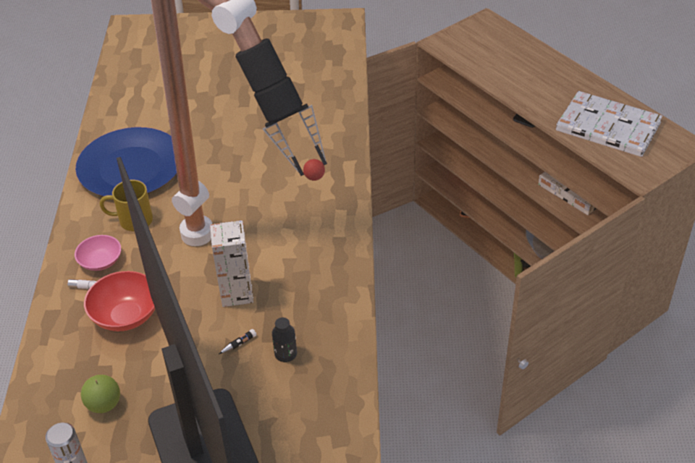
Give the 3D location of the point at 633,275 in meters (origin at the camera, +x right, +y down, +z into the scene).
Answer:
(0.801, 0.123, 2.884)

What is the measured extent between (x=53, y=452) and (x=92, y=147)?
0.964m

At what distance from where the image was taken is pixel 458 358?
10.202ft

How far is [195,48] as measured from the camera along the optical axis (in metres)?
2.916

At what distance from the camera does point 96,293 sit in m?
2.225

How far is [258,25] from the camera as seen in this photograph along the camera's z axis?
2.989 meters

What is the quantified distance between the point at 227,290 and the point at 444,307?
1203 mm

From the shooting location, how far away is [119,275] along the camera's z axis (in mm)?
2244

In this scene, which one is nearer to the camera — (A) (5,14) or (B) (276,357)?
(B) (276,357)

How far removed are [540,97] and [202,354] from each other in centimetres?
132.0

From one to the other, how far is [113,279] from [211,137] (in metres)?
0.550

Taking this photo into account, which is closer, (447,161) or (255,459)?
(255,459)

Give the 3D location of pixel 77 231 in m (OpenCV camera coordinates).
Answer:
(-0.630, 0.001, 2.408)

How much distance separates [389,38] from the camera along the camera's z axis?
4.300 metres

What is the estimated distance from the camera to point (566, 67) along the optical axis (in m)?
3.022

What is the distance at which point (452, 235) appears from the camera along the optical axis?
3477mm

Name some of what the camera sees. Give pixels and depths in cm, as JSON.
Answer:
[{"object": "marker", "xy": [239, 341], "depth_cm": 214.4}, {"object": "box", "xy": [232, 263], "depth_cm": 214.1}]
